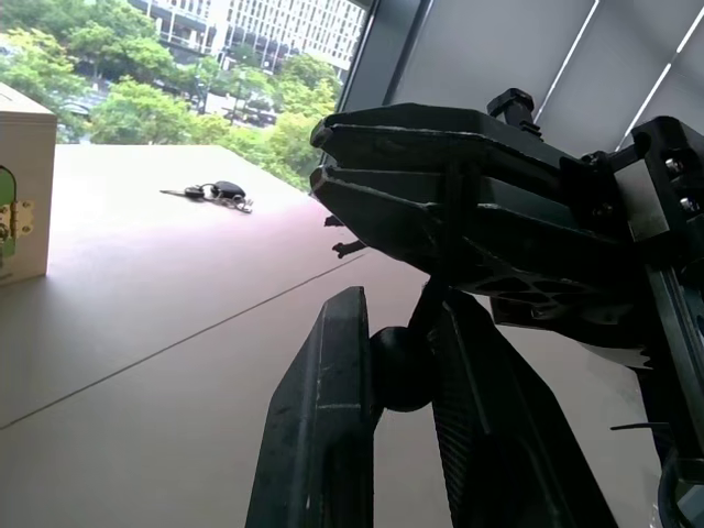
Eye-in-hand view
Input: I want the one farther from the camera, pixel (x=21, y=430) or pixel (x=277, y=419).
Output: Pixel (x=21, y=430) is further away.
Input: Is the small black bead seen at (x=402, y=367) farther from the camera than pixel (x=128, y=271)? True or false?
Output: false
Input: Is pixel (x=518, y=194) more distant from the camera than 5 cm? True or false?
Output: true
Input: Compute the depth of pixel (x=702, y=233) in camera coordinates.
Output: Roughly 8.7 cm from the viewpoint.
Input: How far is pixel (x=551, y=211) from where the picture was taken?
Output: It's 8.8 cm away.
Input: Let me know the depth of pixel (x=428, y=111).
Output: The camera is 8.6 cm from pixel (x=428, y=111).
